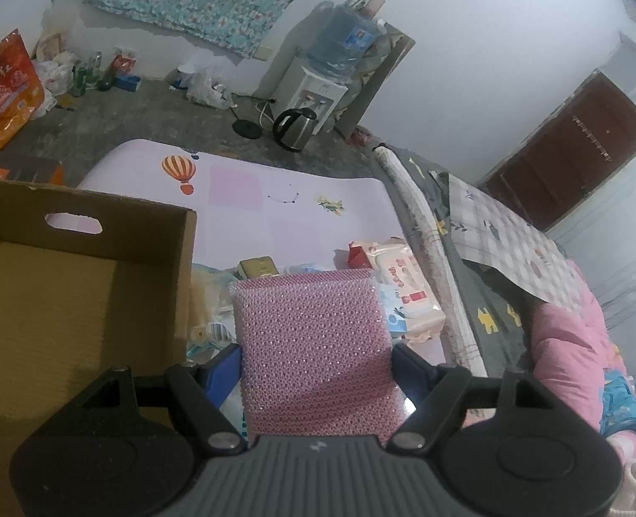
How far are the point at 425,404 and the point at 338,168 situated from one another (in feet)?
5.60

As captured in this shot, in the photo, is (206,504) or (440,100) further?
(440,100)

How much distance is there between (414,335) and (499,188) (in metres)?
2.87

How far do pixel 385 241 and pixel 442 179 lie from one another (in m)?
0.44

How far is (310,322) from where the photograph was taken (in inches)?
5.33

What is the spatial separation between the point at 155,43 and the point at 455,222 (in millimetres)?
1644

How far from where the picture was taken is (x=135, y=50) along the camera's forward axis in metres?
1.18

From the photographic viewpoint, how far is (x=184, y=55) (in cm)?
132.1

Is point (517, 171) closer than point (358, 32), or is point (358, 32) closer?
point (358, 32)

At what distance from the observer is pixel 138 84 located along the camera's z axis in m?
1.24

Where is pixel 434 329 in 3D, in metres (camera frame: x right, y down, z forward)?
(0.196, 0.118, 0.497)

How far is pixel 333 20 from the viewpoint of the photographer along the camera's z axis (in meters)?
1.25

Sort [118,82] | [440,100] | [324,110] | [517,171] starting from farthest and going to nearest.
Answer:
[517,171] → [440,100] → [324,110] → [118,82]

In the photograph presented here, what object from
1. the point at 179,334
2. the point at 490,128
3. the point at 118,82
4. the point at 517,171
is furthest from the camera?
the point at 517,171

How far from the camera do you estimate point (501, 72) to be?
1735mm

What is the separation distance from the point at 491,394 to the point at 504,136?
3.00 meters

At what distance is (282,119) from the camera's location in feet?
4.71

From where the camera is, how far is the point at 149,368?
292 millimetres

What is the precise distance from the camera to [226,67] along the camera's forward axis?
146.2 centimetres

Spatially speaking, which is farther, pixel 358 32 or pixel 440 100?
pixel 440 100

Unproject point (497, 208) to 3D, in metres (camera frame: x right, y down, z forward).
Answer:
(0.587, -0.172, 0.906)

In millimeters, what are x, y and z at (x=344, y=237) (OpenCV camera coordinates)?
(49, -38, 581)

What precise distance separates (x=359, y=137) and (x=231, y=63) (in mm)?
961
